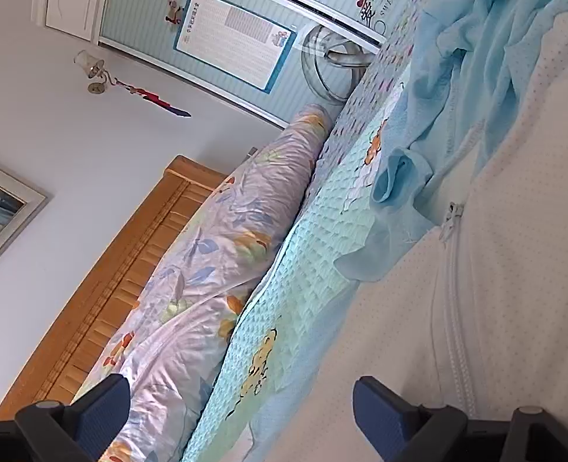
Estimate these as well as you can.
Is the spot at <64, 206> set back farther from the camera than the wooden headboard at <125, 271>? Yes
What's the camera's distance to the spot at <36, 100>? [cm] 200.1 cm from the camera.
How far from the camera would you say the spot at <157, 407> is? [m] I'd estimate 0.712 m.
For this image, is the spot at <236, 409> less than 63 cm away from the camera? Yes
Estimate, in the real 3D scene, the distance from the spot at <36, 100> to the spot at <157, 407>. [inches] 77.9 in or so.
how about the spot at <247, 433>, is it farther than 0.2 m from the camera Yes
